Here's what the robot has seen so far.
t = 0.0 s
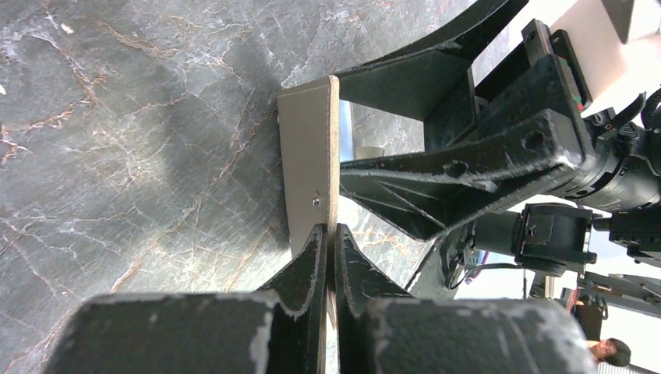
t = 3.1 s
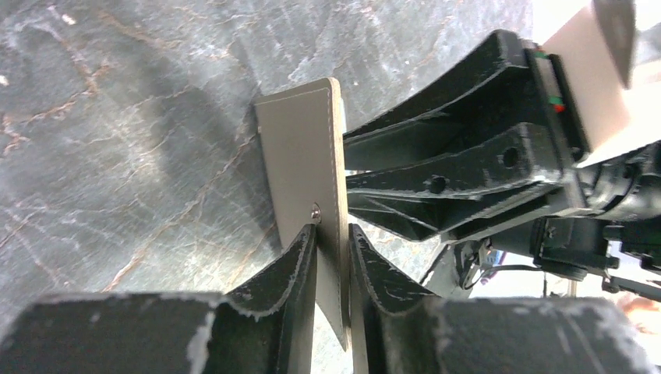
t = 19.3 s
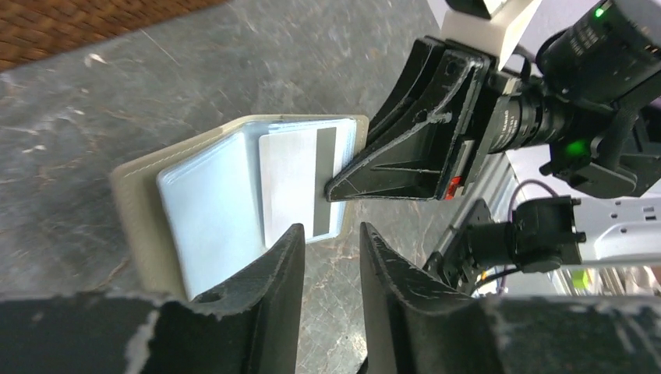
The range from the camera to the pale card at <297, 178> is 21cm.
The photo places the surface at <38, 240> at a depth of 19cm.
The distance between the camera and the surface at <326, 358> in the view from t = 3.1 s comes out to 26cm.
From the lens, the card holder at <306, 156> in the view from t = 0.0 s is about 17cm away.
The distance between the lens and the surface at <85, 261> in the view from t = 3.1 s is 14cm.
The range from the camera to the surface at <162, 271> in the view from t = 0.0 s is 16cm.
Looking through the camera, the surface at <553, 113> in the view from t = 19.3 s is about 25cm away.
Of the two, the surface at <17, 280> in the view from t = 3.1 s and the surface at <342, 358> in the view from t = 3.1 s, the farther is the surface at <342, 358> in the view from t = 3.1 s.
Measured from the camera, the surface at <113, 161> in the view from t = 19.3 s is 22cm away.
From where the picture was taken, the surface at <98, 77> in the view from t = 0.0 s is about 13cm away.
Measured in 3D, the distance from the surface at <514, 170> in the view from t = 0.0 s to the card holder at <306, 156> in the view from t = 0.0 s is 9cm.
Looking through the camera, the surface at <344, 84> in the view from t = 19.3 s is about 40cm away.
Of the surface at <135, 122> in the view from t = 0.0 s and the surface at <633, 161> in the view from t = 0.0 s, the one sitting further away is the surface at <633, 161> in the view from t = 0.0 s.
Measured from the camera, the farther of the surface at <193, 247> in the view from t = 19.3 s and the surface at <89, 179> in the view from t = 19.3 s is the surface at <89, 179> in the view from t = 19.3 s.
